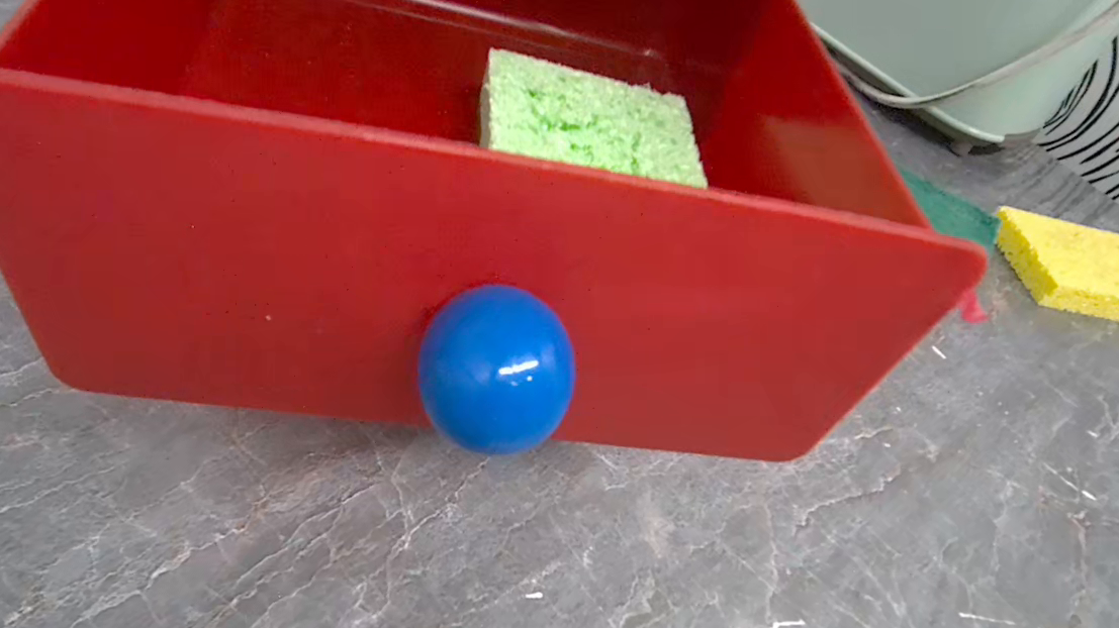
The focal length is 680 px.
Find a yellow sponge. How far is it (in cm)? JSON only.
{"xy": [1091, 271], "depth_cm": 42.3}
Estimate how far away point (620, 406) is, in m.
0.153
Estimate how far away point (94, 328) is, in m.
0.132
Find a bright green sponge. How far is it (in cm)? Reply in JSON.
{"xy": [565, 115], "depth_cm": 21.1}
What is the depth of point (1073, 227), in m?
0.457
